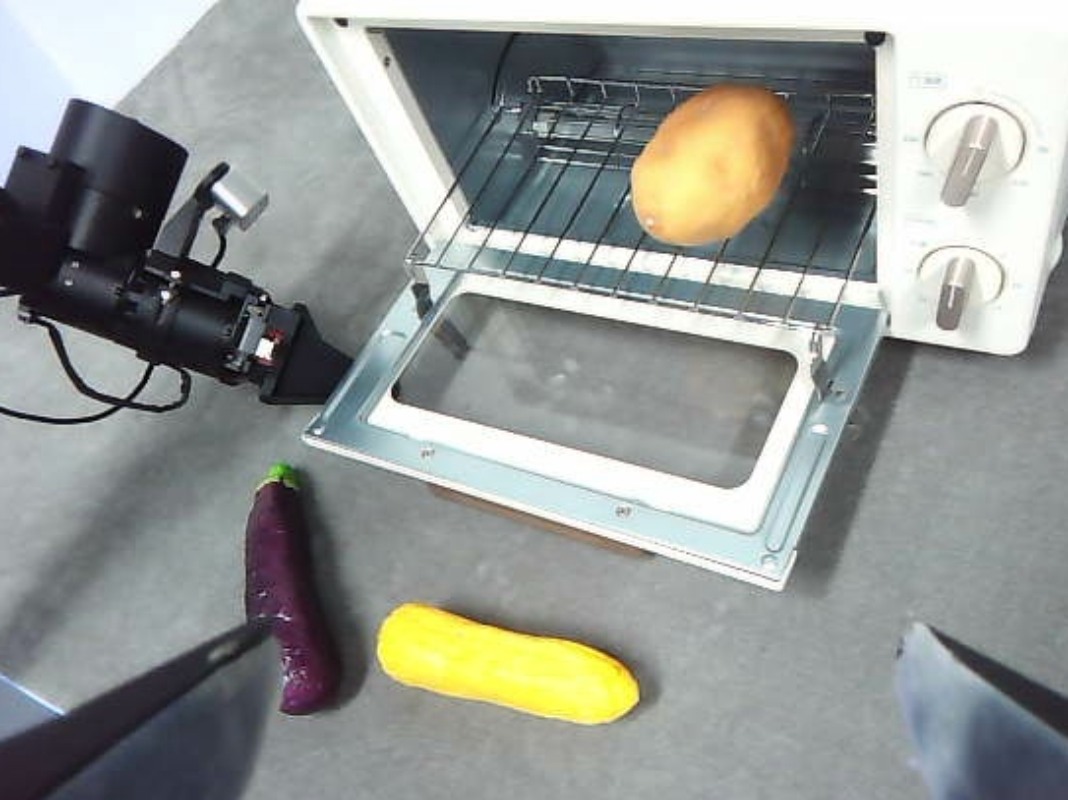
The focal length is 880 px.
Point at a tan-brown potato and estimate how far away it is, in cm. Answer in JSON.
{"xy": [714, 162], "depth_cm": 40.9}
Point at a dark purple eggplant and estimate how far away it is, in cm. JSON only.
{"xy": [286, 586], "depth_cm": 46.8}
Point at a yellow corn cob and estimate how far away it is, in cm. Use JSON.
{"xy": [508, 667], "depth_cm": 41.3}
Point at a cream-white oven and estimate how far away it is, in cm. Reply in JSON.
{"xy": [1019, 236], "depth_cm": 37.7}
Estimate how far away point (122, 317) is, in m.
0.481
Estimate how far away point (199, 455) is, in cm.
58.9
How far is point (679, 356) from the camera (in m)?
0.535
